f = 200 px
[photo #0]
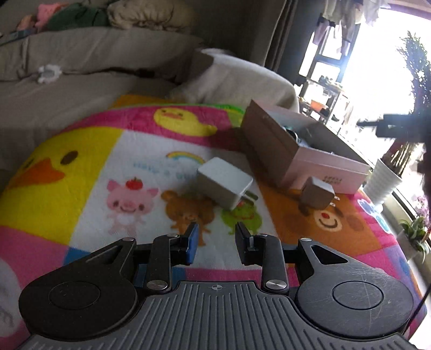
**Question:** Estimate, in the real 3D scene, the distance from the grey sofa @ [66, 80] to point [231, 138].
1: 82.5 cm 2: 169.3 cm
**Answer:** 1: 82.5 cm

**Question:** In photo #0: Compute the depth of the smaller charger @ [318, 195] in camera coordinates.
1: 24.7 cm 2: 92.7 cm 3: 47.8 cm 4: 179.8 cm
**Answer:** 1: 24.7 cm

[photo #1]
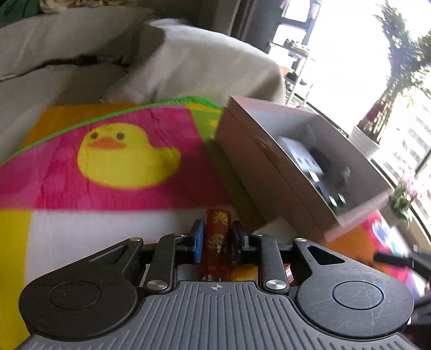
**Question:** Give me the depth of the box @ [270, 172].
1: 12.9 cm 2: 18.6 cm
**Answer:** 2: 18.6 cm

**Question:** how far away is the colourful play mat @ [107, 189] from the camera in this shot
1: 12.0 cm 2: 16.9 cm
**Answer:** 2: 16.9 cm

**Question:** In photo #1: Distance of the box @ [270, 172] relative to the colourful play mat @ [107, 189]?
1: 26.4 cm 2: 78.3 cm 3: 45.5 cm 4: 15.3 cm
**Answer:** 4: 15.3 cm

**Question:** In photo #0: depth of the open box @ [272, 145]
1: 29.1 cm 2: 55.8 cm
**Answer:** 1: 29.1 cm

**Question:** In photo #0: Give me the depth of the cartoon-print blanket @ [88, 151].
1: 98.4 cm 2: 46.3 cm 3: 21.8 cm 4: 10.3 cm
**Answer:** 3: 21.8 cm

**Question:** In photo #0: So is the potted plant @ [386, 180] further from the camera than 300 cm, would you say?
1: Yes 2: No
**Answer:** 2: No

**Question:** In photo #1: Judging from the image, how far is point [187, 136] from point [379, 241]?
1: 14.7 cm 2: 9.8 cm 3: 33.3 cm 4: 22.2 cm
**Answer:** 3: 33.3 cm

